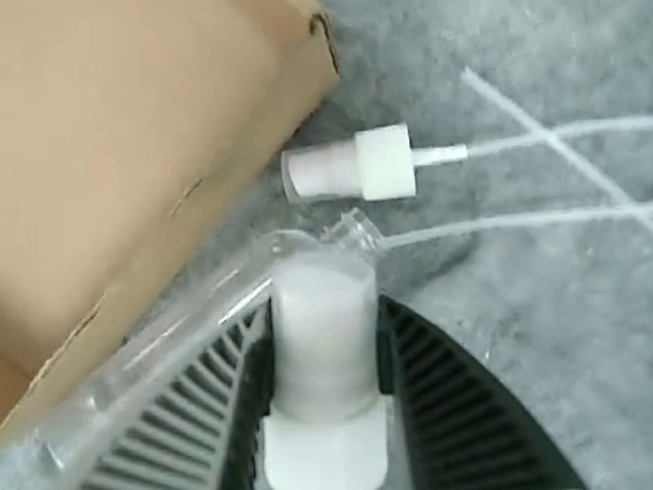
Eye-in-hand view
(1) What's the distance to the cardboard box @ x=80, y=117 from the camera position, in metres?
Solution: ~0.194 metres
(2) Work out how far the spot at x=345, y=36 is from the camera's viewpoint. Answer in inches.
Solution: ~7.4 inches
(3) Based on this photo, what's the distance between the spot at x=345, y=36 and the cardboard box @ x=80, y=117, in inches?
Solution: ~3.2 inches
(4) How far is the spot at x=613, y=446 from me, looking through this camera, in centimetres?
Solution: ~19.3 centimetres
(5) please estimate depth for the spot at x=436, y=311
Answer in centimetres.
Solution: ~19.2 centimetres
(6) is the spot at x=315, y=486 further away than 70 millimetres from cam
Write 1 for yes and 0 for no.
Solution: 1
